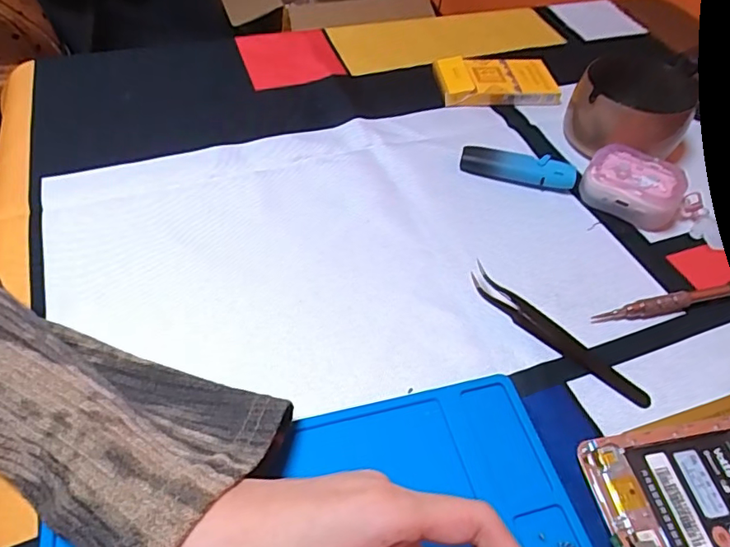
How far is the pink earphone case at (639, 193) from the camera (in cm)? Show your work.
Opposite edges: (585, 170), (682, 206)
Real size across the view ≈ 7.3 cm
Size in the image = √((682 - 585)² + (206 - 170)²) = 103 px
Focal length ≈ 530 px
Distance from the camera = focal length · real size / size in the image = 530 · 7.3 / 103 = 37.6 cm
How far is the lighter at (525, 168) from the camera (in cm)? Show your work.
Opposite edges: (459, 161), (577, 176)
Real size across the view ≈ 8.8 cm
Size in the image = √((577 - 459)² + (176 - 161)²) = 119 px
Distance from the camera = focal length · real size / size in the image = 530 · 8.8 / 119 = 39.2 cm
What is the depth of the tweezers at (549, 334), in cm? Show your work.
Opposite edges: (471, 271), (646, 408)
Real size across the view ≈ 12.6 cm
Size in the image = √((646 - 471)² + (408 - 271)²) = 222 px
Distance from the camera = focal length · real size / size in the image = 530 · 12.6 / 222 = 30.1 cm
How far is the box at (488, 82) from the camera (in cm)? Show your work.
Opposite edges: (437, 81), (556, 82)
Real size across the view ≈ 10.4 cm
Size in the image = √((556 - 437)² + (82 - 81)²) = 119 px
Distance from the camera = focal length · real size / size in the image = 530 · 10.4 / 119 = 46.3 cm
